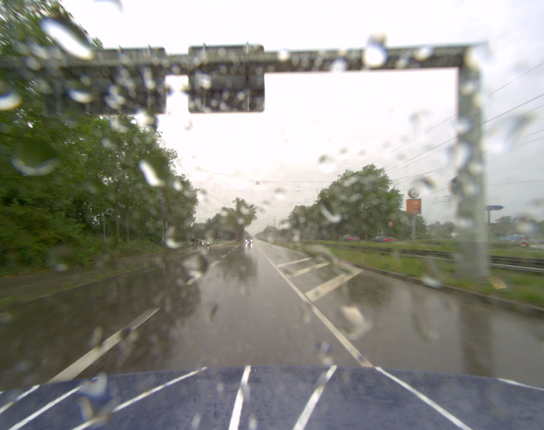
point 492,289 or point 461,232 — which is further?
point 461,232

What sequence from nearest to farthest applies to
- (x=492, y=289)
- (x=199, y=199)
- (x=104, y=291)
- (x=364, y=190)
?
(x=492, y=289) → (x=104, y=291) → (x=199, y=199) → (x=364, y=190)

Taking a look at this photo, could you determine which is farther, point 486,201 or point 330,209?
point 330,209

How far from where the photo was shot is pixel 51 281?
29.1 feet

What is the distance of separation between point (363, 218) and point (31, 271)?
6812cm

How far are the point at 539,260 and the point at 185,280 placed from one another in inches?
655

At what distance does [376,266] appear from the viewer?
36.5 ft

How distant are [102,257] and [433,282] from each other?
58.6ft

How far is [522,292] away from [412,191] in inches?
741

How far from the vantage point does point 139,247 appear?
23295 millimetres

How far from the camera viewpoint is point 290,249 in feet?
98.3

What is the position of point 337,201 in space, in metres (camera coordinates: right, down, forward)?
(16.13, -3.23, 66.99)

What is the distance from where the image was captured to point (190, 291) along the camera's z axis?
7.66m

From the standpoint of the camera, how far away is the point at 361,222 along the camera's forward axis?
232ft

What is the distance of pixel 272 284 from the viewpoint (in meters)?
8.97

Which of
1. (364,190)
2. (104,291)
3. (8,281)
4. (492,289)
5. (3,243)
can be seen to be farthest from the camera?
(364,190)

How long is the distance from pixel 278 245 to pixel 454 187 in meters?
35.7

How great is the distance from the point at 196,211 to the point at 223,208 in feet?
66.7

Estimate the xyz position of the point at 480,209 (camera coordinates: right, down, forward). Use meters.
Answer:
(5.07, -0.11, 6.82)

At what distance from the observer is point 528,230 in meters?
27.0

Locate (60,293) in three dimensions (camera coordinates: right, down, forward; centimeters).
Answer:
(-673, 245, 721)

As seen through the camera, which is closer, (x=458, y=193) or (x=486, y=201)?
(x=486, y=201)

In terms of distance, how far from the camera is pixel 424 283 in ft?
25.6
